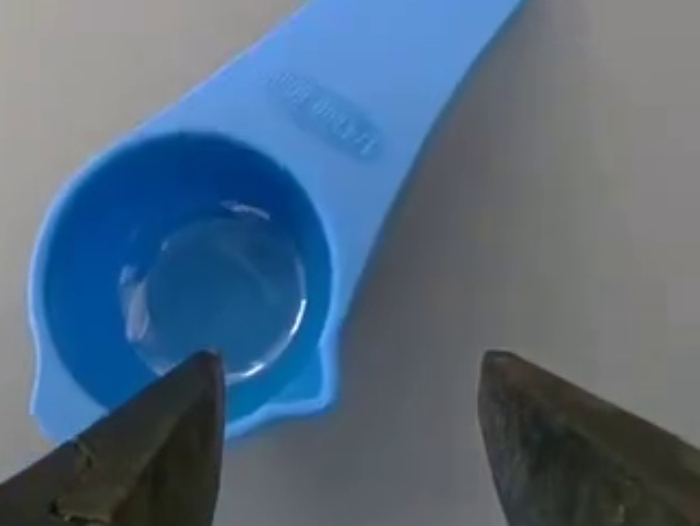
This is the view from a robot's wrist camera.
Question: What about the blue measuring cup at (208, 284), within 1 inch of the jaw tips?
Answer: No

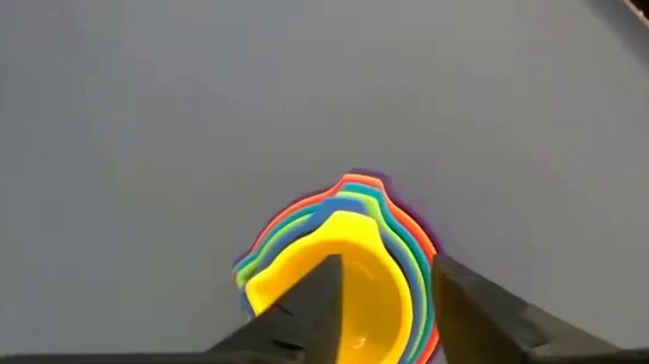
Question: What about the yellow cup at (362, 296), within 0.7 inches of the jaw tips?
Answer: No

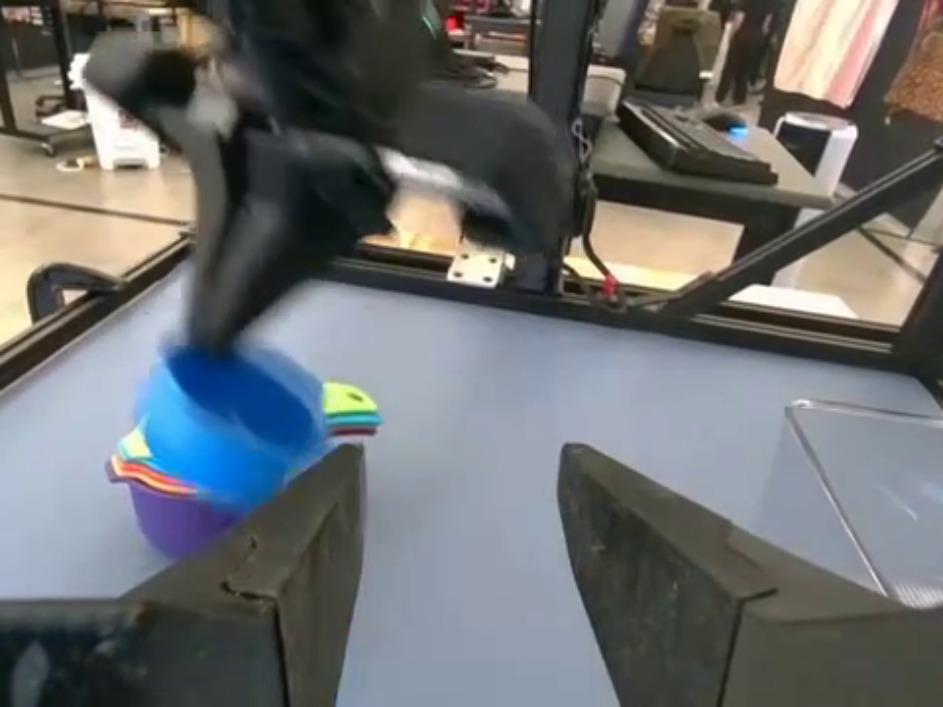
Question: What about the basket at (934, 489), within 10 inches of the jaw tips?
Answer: No

